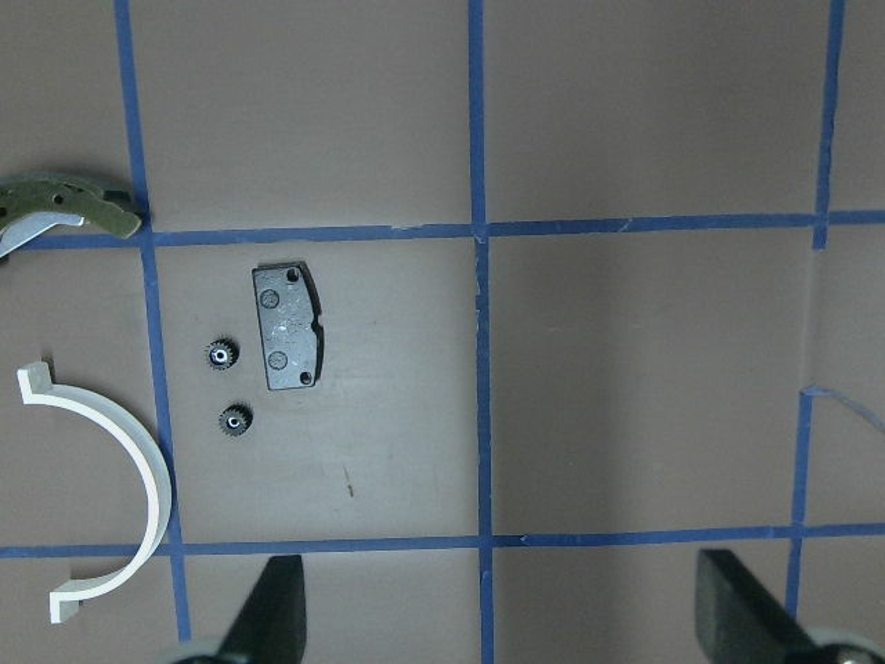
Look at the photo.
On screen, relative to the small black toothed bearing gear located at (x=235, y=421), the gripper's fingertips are lower.
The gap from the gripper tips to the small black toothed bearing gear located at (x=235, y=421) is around 14 inches.
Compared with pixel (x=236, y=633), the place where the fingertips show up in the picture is higher.
